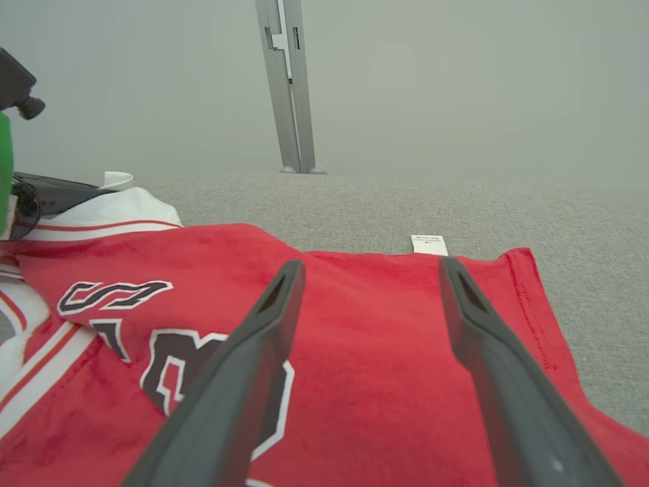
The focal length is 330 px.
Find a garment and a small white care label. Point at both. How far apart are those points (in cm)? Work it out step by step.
Garment: pixel (123, 289), depth ≈ 17.5 cm
Small white care label: pixel (429, 244), depth ≈ 26.1 cm
Difference in the image plane ≈ 18.3 cm
Depth difference = 26.1 - 17.5 = 8.6 cm
Straight-line distance = √(difference in the image plane² + depth difference²) = √(18.3² + 8.6²) = 20.2 cm
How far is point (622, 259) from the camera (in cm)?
25.6
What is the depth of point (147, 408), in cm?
15.4
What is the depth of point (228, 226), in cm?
22.9
